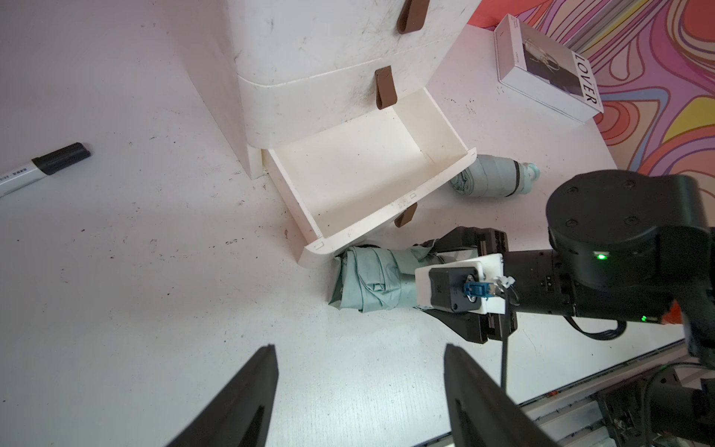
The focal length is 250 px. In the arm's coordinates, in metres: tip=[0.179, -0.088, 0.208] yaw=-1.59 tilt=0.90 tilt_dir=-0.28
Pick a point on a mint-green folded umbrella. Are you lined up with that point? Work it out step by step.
Mint-green folded umbrella: pixel (371, 284)
Where the gripper would land if lowered vertically: (301, 340)
Gap right in the image ≈ 0.064 m
Gap up in the image ≈ 0.051 m
Image right, in the arm's axes = (cos(yaw), sin(yaw)) = (cos(-1.59), sin(-1.59)) = (-0.019, -1.000)
Image up, in the arm's axes = (-sin(yaw), cos(yaw)) = (1.000, -0.019)
Move = gap right * image right + gap up * image up = 0.064 * (-0.019, -1.000) + 0.051 * (1.000, -0.019) = (0.050, -0.065) m
Target = tip + move = (0.179, -0.088) + (0.050, -0.065) = (0.229, -0.153) m
Length of the move = sqrt(0.050^2 + (-0.065)^2) = 0.082 m
Lined up (within 0.02 m)? 0.082 >= 0.02, so no
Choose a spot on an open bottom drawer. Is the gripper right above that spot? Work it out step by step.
Open bottom drawer: pixel (356, 174)
Where the gripper would land if lowered vertically: (301, 340)
Gap right in the image ≈ 0.060 m
Gap up in the image ≈ 0.202 m
Image right, in the arm's axes = (cos(yaw), sin(yaw)) = (cos(-1.59), sin(-1.59)) = (-0.019, -1.000)
Image up, in the arm's axes = (-sin(yaw), cos(yaw)) = (1.000, -0.019)
Move = gap right * image right + gap up * image up = 0.060 * (-0.019, -1.000) + 0.202 * (1.000, -0.019) = (0.201, -0.064) m
Target = tip + move = (0.179, -0.088) + (0.201, -0.064) = (0.380, -0.152) m
Length of the move = sqrt(0.201^2 + (-0.064)^2) = 0.211 m
Lined up (within 0.02 m)? 0.211 >= 0.02, so no
